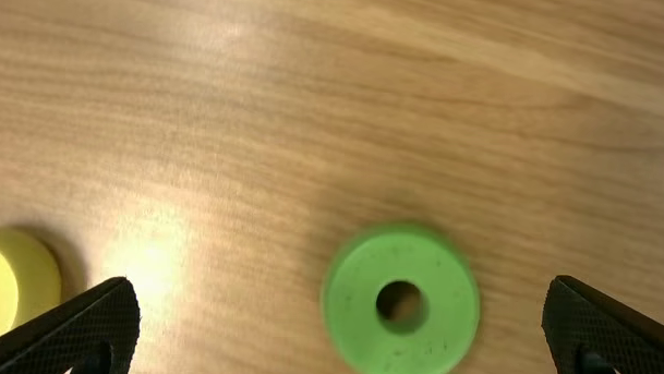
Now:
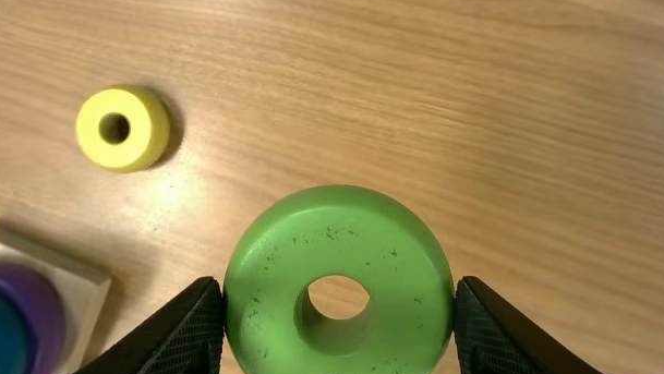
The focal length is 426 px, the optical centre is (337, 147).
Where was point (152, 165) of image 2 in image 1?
hidden
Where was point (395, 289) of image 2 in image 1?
moved
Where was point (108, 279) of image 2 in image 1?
out of view
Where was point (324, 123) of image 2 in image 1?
[293, 290]
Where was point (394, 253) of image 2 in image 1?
moved
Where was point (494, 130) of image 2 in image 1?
hidden
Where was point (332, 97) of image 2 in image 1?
[306, 250]
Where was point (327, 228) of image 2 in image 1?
moved
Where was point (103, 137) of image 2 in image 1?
out of view
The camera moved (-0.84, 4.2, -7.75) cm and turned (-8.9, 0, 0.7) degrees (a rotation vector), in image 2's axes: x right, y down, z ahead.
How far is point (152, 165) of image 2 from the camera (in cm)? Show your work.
Match in image 1: hidden, so can't triangulate
Estimated depth ≈ 24.7 cm
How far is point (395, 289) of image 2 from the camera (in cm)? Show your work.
Match in image 1: it moved, so can't triangulate
Estimated depth ≈ 8.9 cm
